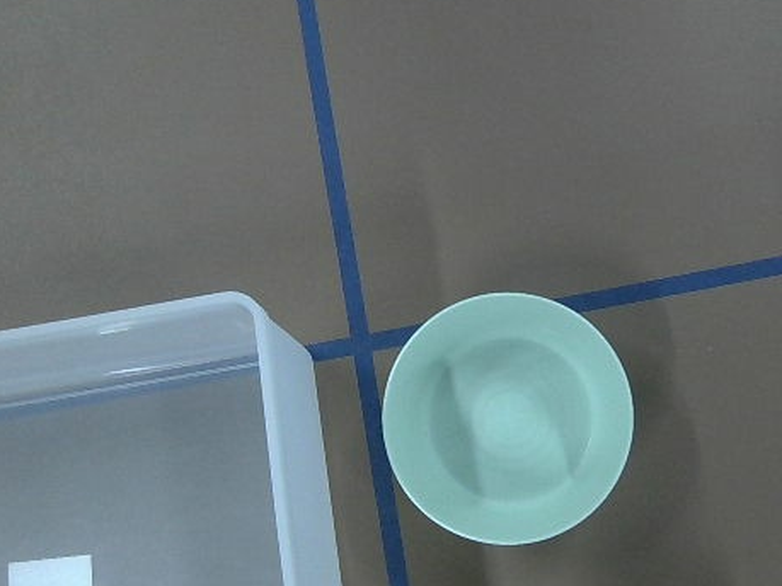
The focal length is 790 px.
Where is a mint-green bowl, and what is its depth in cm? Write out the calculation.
Position in the image: (506, 397)
Opposite edges: (508, 293), (508, 544)
Size in the image = 544 - 293 = 251 px
Physical size: about 12.0 cm
Distance from the camera = focal length * physical size / size in the image = 790 * 12.0 / 251 = 37.8 cm
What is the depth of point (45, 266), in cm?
43.7
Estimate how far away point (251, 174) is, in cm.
44.1
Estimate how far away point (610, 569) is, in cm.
40.8
